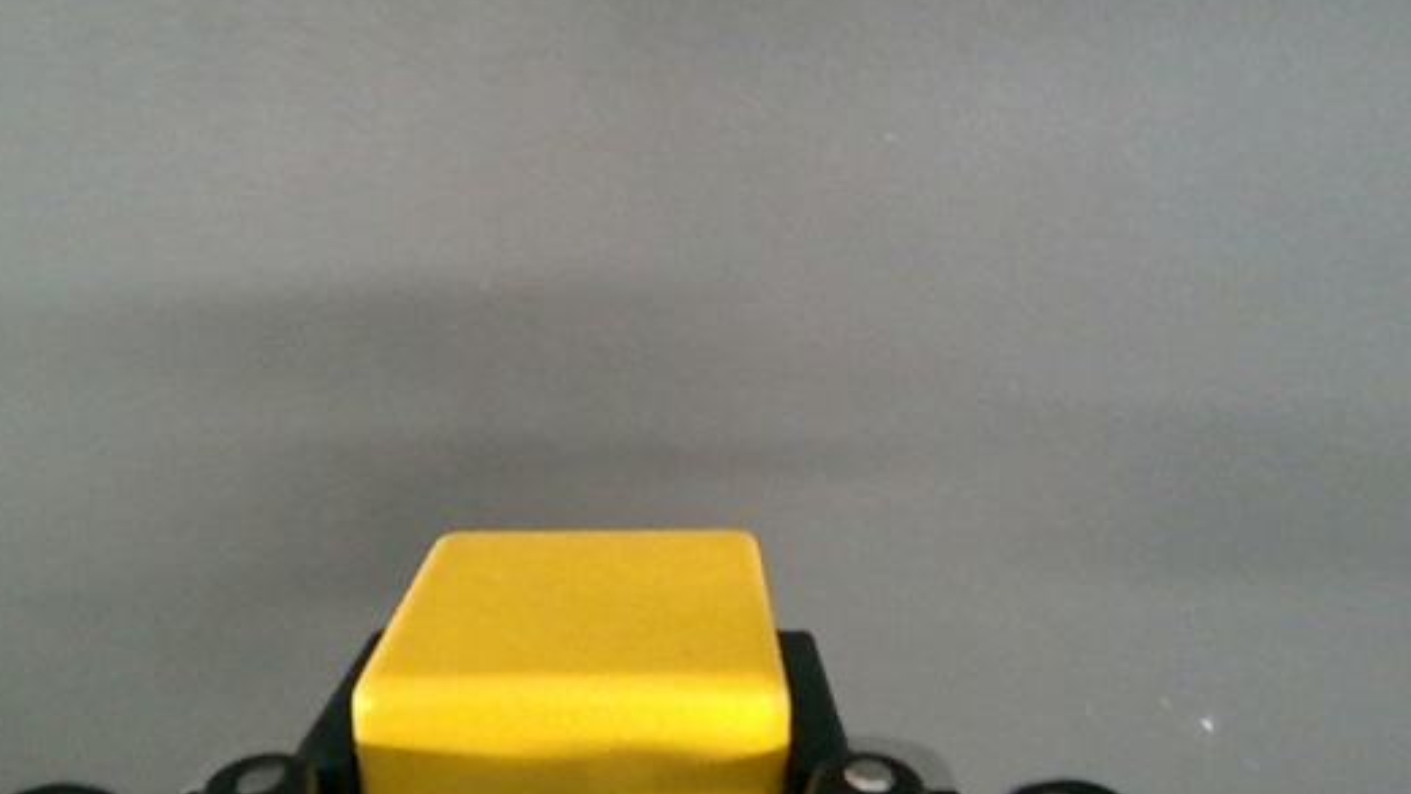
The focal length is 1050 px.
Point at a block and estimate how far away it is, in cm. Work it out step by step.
Pixel: (575, 722)
Opposite edges: (356, 751), (789, 751)
Apparent size = 789 - 356 = 433 px
Real size ~ 4.9 cm
Depth = focal length * real size / apparent size = 1050 * 4.9 / 433 = 11.9 cm
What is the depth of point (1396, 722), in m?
0.362
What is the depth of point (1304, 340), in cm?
33.5
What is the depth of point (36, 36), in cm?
34.9
